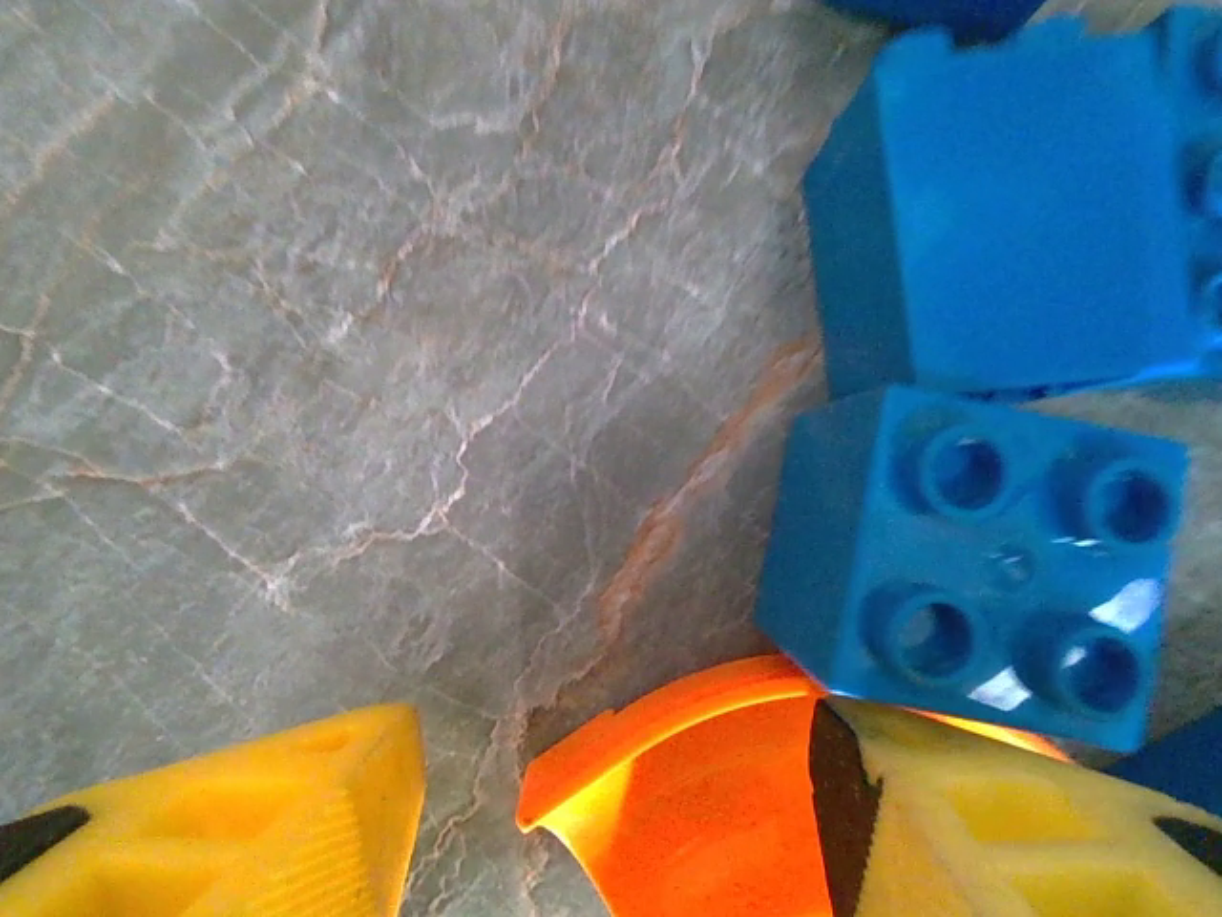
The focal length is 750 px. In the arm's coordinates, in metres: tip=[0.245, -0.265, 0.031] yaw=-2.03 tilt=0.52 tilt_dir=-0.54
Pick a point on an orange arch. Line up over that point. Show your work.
Orange arch: pixel (707, 812)
Where the gripper would land: (609, 726)
Offset right in the picture ≈ 0.015 m
Offset up in the picture ≈ -0.016 m
Picture right, in the arm's axes = (cos(yaw), sin(yaw)) = (cos(-2.03), sin(-2.03)) = (-0.443, -0.896)
Picture up, in the arm's axes = (-sin(yaw), cos(yaw)) = (0.896, -0.443)
Move = offset right × picture right + offset up × picture up = 0.015 × (-0.443, -0.896) + (-0.016) × (0.896, -0.443) = (-0.021, -0.006) m
New position = tip + move = (0.245, -0.265) + (-0.021, -0.006) = (0.224, -0.271) m
Length of the move = √((-0.021)² + (-0.006)²) = 0.022 m
Lined up to begin with (within 0.02 m)? 0.022 ≥ 0.02, so no
